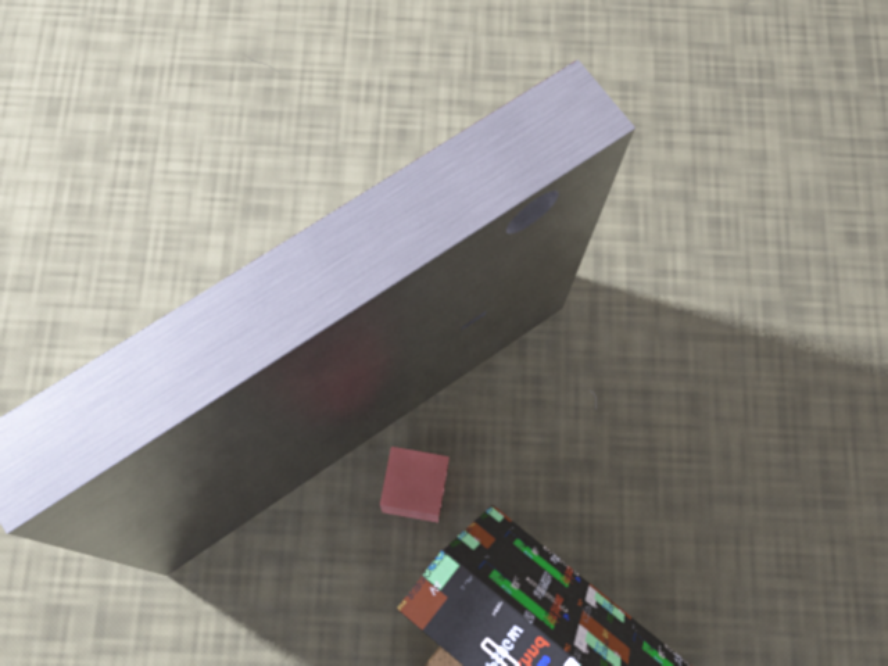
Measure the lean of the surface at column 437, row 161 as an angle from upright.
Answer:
Approximately 90 deg
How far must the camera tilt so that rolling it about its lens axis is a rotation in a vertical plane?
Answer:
Approximately 73 deg
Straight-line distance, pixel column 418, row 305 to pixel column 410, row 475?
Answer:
Approximately 11.6 cm
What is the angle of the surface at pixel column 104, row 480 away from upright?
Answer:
Approximately 0 deg
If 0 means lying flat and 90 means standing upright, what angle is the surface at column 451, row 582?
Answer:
Approximately 20 deg
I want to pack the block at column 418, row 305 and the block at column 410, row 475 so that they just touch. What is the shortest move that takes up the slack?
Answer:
Approximately 1.2 cm
